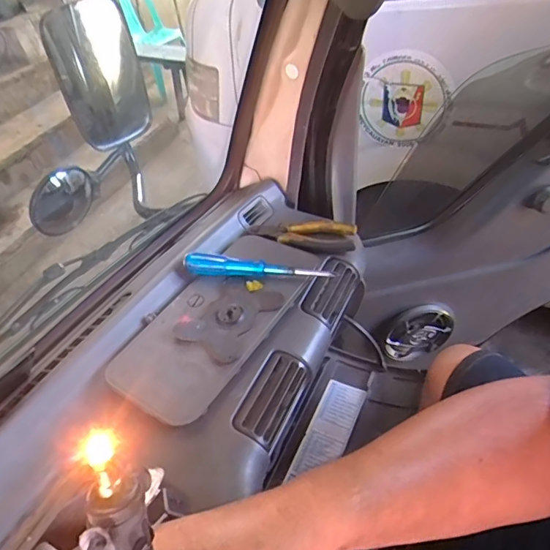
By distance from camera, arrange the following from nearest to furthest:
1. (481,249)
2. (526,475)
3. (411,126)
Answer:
(526,475) < (481,249) < (411,126)

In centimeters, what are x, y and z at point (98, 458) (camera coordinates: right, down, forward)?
(-7.7, 8.0, 20.4)

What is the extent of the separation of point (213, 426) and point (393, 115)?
1.36 meters

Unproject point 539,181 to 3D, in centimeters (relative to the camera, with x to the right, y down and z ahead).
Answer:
(48.1, -17.1, 85.0)

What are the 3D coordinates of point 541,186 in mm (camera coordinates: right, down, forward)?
(487, -162, 853)

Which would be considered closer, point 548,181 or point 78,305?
point 78,305

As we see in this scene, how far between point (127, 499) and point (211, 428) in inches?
10.50

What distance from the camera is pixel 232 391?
19.45 inches

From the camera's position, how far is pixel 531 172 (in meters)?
0.85

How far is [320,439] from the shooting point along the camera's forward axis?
2.458ft

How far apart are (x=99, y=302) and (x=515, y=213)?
2.448 ft

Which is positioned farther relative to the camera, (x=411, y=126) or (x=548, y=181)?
(x=411, y=126)

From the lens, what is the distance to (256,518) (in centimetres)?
25.9

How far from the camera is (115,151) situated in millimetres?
1020

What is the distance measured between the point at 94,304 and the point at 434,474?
0.50m

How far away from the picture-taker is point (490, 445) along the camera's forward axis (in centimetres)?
31.9

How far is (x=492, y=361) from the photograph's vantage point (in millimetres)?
623

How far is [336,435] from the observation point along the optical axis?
749 millimetres

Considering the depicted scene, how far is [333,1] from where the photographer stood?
49.5 centimetres

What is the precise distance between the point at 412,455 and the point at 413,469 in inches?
0.42

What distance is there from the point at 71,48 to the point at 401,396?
3.246 ft

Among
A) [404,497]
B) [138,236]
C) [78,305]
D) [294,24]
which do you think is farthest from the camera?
[138,236]

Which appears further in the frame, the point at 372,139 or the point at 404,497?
the point at 372,139
